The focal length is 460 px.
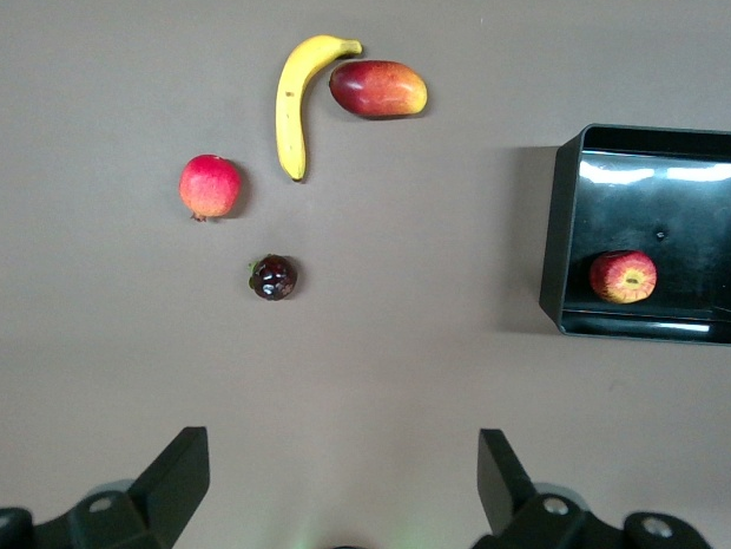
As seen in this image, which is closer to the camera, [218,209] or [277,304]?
[218,209]

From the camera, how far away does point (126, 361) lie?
2.224 ft

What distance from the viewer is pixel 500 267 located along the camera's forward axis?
62.7 centimetres

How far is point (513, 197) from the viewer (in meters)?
0.612

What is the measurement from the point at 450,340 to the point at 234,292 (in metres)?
0.316

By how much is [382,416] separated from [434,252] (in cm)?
25.1

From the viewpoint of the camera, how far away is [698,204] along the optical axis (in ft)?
1.957

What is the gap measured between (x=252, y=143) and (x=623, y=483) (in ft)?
2.368

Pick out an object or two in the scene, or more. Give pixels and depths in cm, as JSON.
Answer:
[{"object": "box", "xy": [557, 228], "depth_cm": 57.1}, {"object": "apple", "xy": [623, 278], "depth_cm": 55.0}]

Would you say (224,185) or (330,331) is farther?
(330,331)

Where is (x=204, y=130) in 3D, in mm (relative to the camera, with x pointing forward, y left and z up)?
(623, 219, 195)

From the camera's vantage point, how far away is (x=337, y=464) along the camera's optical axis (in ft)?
2.239

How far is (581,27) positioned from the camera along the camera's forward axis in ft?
1.893

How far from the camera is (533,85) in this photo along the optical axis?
0.591m

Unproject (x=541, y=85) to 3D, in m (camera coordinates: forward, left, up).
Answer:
(0.590, -0.229, 0.245)

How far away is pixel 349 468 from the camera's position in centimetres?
68.2

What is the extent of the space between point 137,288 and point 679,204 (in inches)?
29.86
